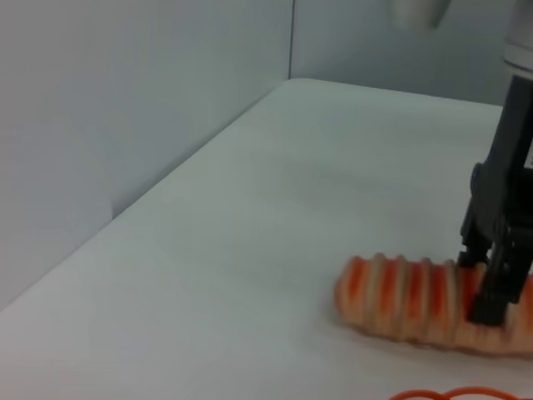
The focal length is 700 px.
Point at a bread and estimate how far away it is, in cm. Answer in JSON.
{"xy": [399, 300], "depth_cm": 42.3}
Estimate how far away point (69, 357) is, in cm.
43.4
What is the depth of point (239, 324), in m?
0.456
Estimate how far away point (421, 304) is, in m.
0.418
